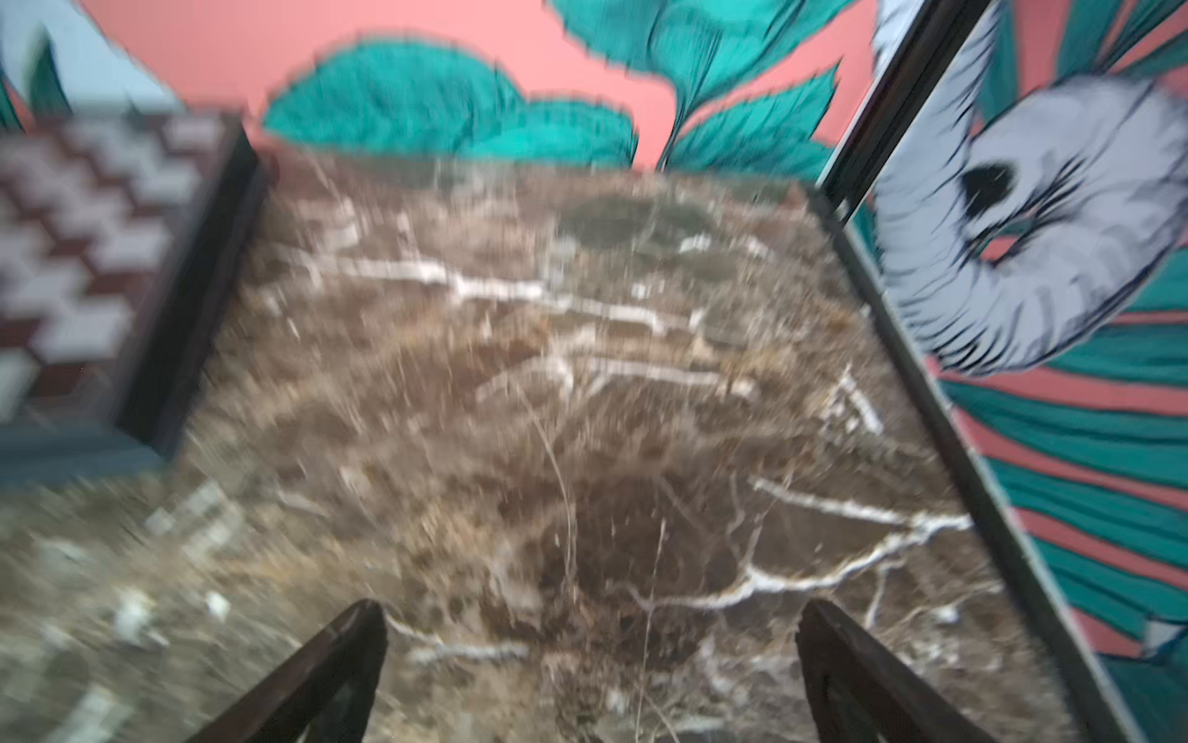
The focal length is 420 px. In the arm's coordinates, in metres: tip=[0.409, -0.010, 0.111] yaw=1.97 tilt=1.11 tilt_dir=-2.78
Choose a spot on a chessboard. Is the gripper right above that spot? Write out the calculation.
Chessboard: pixel (130, 197)
Spot straight below the gripper: (572, 665)
Offset right in the picture: about -0.271 m
Offset up in the picture: about 0.210 m
Picture right, in the arm's axes = (cos(yaw), sin(yaw)) = (cos(1.97), sin(1.97)) = (-0.389, 0.921)
Picture up, in the arm's axes = (-sin(yaw), cos(yaw)) = (-0.921, -0.389)
Move = offset right * picture right + offset up * picture up = -0.271 * (-0.389, 0.921) + 0.210 * (-0.921, -0.389) = (-0.088, -0.331) m
New position = tip + move = (0.409, -0.010) + (-0.088, -0.331) = (0.321, -0.341) m
Length of the move = sqrt((-0.088)^2 + (-0.331)^2) = 0.342 m
Lined up (within 0.02 m)? 0.342 >= 0.02, so no
